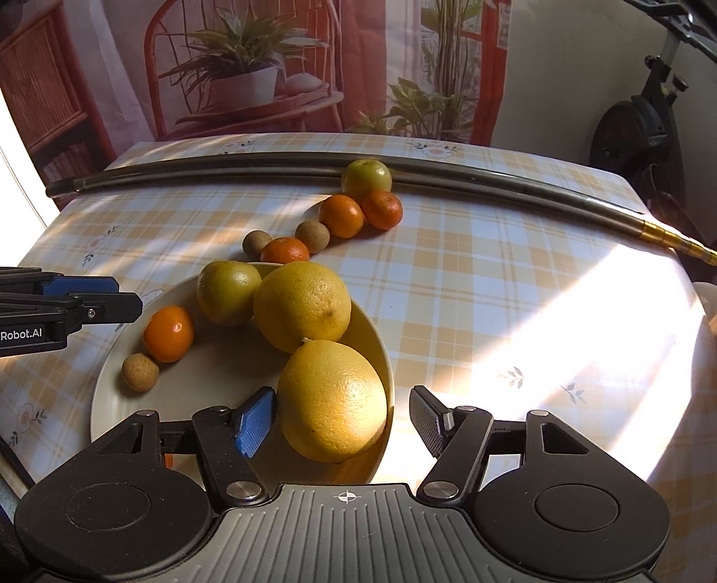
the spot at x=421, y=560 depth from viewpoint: 0.041 m
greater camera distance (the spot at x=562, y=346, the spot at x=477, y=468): the spot at x=562, y=346
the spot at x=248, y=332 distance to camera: 0.227 m
